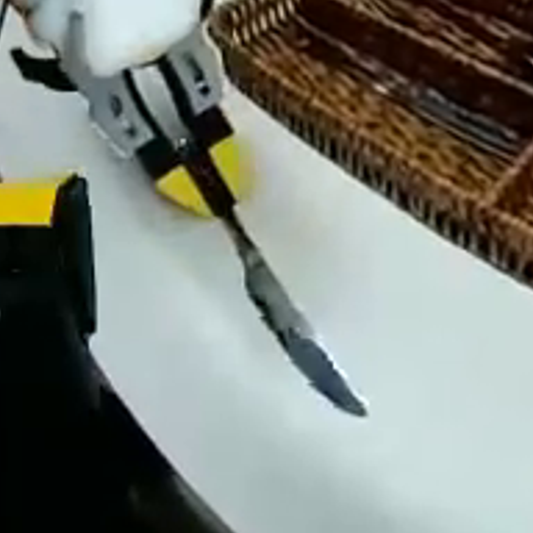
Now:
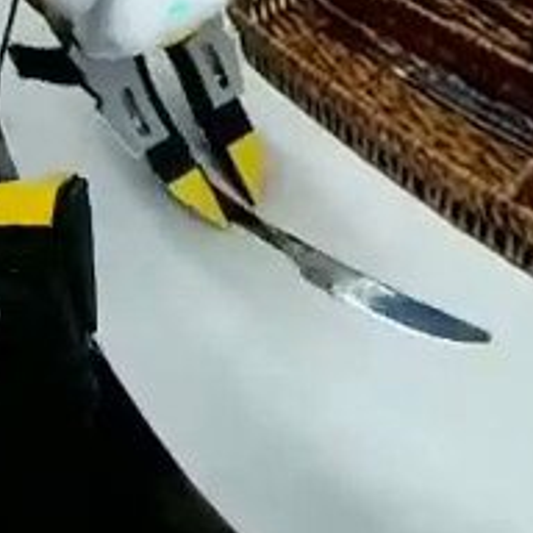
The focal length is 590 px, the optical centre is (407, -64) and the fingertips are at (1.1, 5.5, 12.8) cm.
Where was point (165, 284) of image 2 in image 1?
[160, 294]
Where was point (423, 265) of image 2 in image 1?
[406, 272]
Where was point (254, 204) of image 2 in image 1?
[240, 216]
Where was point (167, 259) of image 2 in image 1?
[159, 266]
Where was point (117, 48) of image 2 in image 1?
[94, 72]
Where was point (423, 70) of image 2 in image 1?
[403, 86]
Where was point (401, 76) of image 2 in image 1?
[382, 92]
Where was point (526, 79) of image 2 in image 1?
[503, 90]
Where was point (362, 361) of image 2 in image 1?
[351, 364]
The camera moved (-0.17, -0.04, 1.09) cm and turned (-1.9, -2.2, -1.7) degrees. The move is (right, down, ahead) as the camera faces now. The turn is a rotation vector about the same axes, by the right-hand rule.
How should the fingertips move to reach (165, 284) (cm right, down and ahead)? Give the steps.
Match in image 1: (160, 294)
Lens distortion: too large to triangulate
Estimated depth ≈ 26.8 cm
Right of the camera ≈ -13.6 cm
Down from the camera ≈ 19.6 cm
From the fingertips = (right, down, depth) - fingertips = (-13.6, 19.6, 26.8) - (1.1, 5.5, 12.8) = (-14.7, 14.1, 14.0) cm
Would the fingertips close on that exact spot? no
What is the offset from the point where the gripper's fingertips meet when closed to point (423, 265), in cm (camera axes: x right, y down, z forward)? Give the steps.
Match in image 1: (406, 272)
Lens distortion: too large to triangulate
Estimated depth ≈ 27.6 cm
Right of the camera ≈ 0.8 cm
Down from the camera ≈ 17.3 cm
From the fingertips = (right, down, depth) - fingertips = (0.8, 17.3, 27.6) - (1.1, 5.5, 12.8) = (-0.3, 11.8, 14.8) cm
Would the fingertips close on that exact spot? no
